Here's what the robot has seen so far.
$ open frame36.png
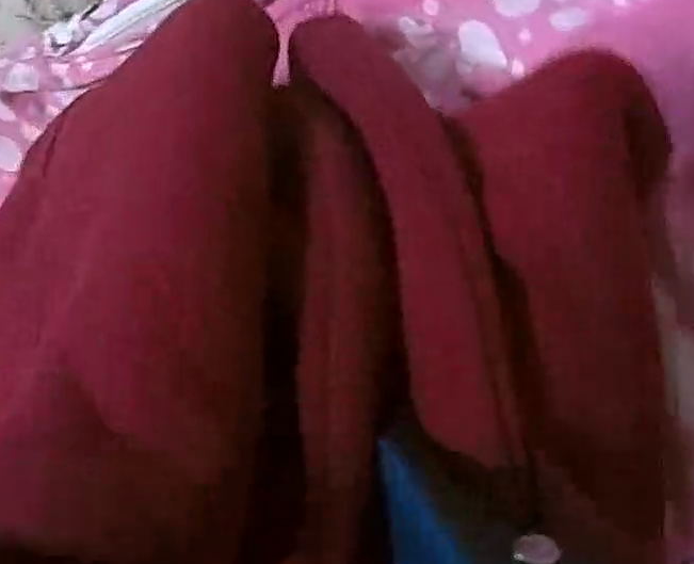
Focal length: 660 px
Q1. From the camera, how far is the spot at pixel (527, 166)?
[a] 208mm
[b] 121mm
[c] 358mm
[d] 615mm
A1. [b] 121mm

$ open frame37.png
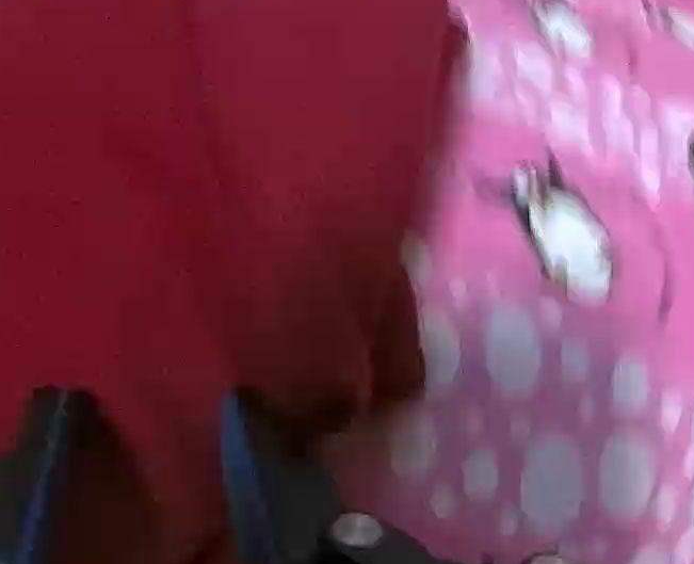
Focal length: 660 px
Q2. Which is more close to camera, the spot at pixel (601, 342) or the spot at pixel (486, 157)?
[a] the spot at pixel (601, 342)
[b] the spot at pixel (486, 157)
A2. [a] the spot at pixel (601, 342)

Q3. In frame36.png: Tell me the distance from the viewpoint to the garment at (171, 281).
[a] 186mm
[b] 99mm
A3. [b] 99mm

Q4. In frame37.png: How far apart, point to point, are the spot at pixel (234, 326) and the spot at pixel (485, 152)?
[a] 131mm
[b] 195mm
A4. [a] 131mm

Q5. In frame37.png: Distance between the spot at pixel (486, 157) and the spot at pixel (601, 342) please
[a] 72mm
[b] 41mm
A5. [a] 72mm

